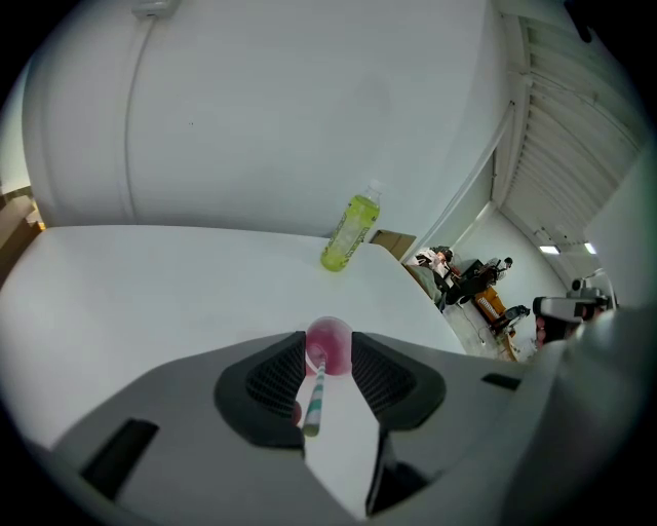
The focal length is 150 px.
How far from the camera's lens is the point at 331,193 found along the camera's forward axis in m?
0.525

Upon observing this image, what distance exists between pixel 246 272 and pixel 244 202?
0.808 feet

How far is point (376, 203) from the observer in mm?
273

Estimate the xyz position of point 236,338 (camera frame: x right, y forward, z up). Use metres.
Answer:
(-0.128, 0.184, -0.107)

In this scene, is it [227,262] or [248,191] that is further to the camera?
[248,191]

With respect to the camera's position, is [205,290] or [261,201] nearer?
[205,290]

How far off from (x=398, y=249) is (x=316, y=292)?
1074 mm

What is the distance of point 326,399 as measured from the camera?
0.169m

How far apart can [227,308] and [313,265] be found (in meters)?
0.203

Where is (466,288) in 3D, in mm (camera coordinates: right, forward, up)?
(2244, 2011, -437)

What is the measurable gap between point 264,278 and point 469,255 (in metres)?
5.609

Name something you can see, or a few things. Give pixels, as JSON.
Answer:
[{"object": "teal-and-white striped straw", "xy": [315, 399]}, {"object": "cup", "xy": [330, 343]}]

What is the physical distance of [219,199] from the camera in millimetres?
350

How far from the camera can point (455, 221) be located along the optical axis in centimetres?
238.4

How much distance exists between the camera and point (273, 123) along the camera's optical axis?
0.934ft

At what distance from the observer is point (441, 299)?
1.056 metres

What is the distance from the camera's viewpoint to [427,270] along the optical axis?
1303 mm

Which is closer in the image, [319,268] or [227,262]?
[227,262]
